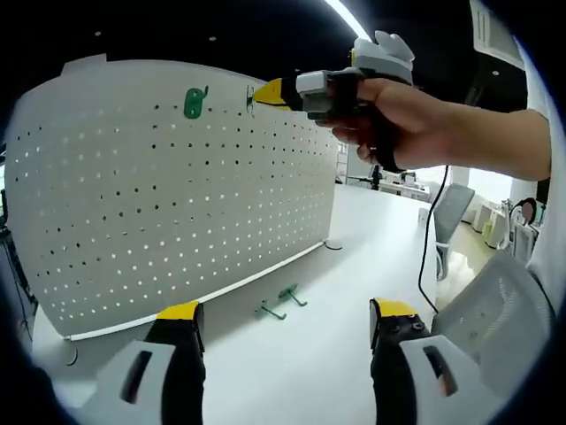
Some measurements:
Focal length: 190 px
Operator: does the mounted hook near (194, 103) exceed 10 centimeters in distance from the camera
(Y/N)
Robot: Y
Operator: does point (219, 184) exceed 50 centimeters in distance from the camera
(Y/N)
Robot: N
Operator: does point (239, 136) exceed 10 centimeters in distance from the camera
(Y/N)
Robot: Y
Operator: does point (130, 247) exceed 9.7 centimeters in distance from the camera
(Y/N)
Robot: Y
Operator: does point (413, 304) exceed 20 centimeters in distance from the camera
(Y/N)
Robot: Y
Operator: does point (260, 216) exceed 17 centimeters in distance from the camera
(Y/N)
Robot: Y
